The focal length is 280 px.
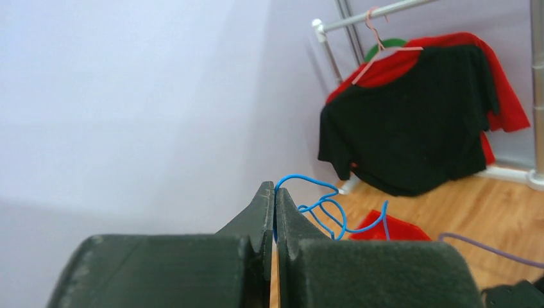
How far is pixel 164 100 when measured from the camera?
0.660 meters

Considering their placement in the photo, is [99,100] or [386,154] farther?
[386,154]

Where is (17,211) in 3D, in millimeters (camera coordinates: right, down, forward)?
(-506, 106, 534)

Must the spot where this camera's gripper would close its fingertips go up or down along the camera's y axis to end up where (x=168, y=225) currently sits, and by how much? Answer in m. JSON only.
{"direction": "down", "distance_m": 0.161}

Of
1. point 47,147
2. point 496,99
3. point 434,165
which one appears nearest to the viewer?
point 47,147

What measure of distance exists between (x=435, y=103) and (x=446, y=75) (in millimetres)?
77

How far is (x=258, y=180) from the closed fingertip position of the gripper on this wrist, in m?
0.718

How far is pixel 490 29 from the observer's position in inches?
26.56

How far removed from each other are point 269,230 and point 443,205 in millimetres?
866

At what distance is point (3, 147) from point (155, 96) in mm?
289

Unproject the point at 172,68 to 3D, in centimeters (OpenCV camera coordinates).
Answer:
(-24.9, -20.9, 65.6)

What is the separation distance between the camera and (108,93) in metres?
0.589

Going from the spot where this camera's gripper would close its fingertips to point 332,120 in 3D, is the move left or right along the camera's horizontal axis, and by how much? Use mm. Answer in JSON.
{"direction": "right", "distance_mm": 164}

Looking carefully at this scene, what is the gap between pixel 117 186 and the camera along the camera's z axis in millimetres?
634

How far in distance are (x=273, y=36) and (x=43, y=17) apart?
1.711 feet

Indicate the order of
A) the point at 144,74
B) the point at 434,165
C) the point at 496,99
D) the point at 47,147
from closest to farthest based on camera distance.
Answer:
1. the point at 47,147
2. the point at 144,74
3. the point at 496,99
4. the point at 434,165

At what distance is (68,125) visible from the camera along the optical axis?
1.831 ft

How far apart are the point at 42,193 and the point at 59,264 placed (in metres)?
0.165

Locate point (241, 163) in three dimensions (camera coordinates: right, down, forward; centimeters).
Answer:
(-10.4, 2.1, 81.7)

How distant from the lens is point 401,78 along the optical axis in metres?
0.728

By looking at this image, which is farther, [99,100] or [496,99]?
[496,99]

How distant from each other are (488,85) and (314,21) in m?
0.506

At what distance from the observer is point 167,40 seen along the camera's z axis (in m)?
0.638

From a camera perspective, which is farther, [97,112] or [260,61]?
[260,61]

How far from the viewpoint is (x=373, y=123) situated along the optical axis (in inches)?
31.51

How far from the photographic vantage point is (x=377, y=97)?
0.761 m

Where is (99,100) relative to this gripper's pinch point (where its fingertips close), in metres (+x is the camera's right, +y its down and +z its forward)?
(-0.376, -0.138, 0.432)
